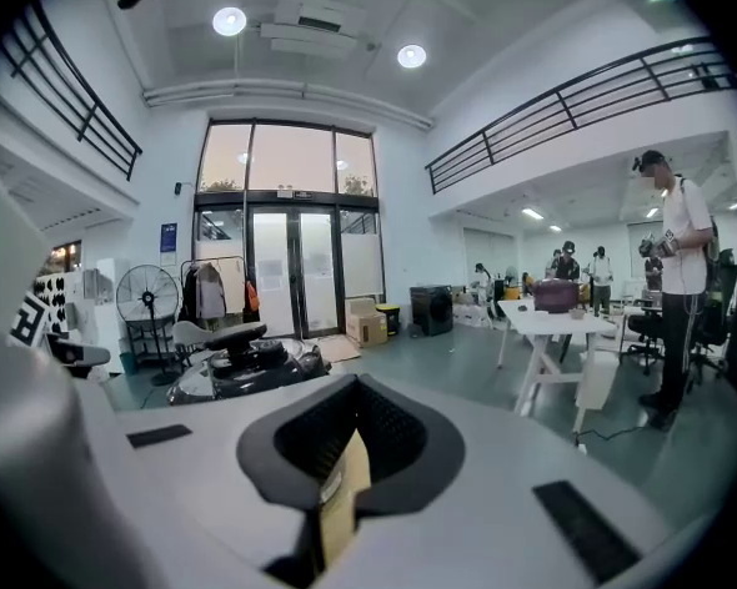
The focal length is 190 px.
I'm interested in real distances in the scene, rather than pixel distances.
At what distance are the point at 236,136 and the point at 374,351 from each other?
15.105 ft

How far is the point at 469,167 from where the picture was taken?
9.634 feet

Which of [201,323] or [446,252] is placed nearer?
[201,323]

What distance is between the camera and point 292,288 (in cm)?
314.6

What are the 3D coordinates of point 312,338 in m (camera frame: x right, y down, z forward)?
(-0.998, 0.808, 3.292)

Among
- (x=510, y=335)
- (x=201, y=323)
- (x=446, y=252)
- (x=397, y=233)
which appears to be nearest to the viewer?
(x=201, y=323)

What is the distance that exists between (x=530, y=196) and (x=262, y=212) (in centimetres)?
517.3

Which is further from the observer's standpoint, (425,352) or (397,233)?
(397,233)

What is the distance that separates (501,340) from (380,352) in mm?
1873

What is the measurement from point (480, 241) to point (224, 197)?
241.18 inches

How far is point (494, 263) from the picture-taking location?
5092mm

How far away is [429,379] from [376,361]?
2.442ft

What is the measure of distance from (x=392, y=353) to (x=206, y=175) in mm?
4314

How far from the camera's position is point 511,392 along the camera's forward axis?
52.92 inches

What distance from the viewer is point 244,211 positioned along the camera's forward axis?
2631 millimetres

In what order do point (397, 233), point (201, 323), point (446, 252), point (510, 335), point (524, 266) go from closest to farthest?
point (201, 323), point (510, 335), point (397, 233), point (446, 252), point (524, 266)

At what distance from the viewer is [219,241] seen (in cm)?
255.5

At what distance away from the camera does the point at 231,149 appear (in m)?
2.424

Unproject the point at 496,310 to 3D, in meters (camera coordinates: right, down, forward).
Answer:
(3.067, 0.403, 4.057)

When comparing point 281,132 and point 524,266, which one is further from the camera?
point 524,266

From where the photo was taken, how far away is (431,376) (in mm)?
1869

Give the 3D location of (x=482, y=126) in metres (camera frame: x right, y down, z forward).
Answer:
(2.150, -3.052, 2.422)

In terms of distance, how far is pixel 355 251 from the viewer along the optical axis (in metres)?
3.623
